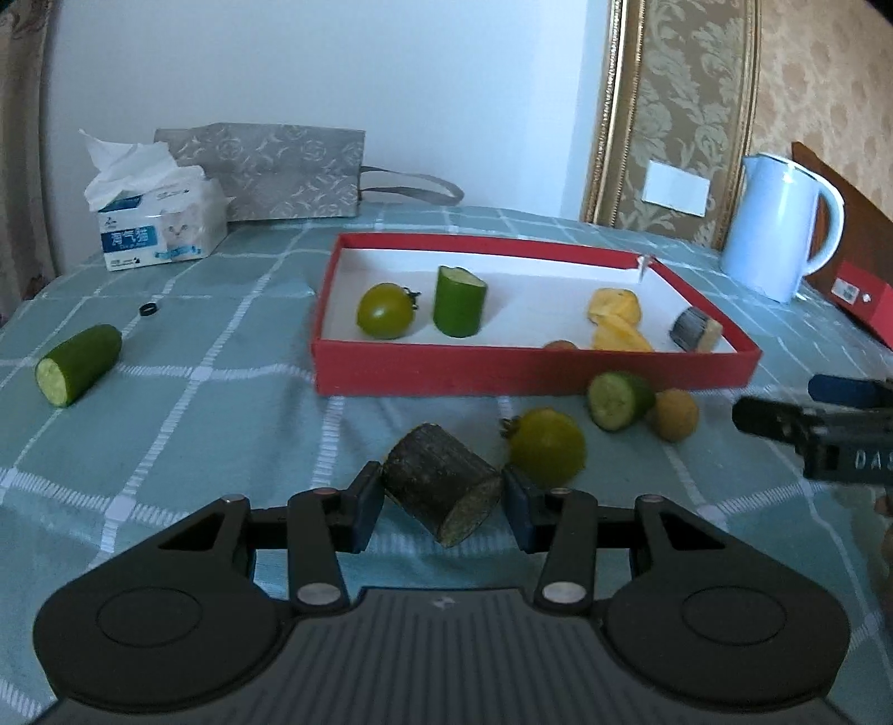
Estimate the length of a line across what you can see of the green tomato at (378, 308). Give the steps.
Actual size ≈ 3.5 cm
Edge pixels: (359, 302), (413, 320)
Size in the image = √((413 - 359)² + (320 - 302)²) = 57 px
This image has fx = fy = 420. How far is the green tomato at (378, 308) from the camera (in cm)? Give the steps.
Distance = focal length · actual size / size in the image = 420 · 3.5 / 57 = 25.8 cm
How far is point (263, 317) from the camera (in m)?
0.28
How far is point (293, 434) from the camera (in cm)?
18.8
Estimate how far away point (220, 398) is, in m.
0.20
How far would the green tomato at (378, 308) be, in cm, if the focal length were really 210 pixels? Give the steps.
Distance = focal length · actual size / size in the image = 210 · 3.5 / 57 = 12.9 cm
